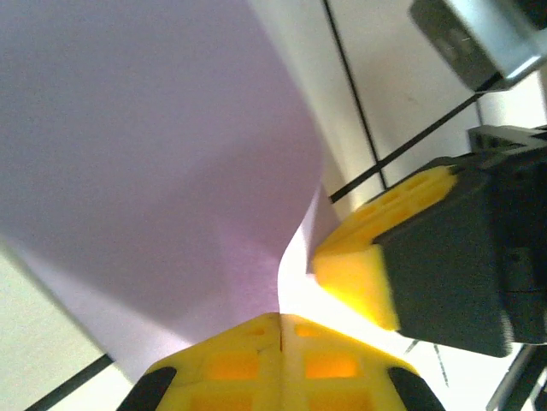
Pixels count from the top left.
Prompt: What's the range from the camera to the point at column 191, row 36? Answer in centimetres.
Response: About 10.9 cm.

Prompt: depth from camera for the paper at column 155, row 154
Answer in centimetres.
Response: About 10.5 cm.

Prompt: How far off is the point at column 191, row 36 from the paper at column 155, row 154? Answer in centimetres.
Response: About 4.1 cm.

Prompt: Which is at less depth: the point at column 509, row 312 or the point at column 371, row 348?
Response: The point at column 371, row 348.

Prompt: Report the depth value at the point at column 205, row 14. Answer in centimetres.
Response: About 11.1 cm.

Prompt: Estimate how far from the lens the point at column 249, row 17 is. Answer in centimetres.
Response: About 12.0 cm.

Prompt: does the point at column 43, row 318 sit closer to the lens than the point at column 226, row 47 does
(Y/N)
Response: Y.

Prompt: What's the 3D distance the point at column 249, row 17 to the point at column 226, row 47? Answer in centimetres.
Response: About 1.6 cm.

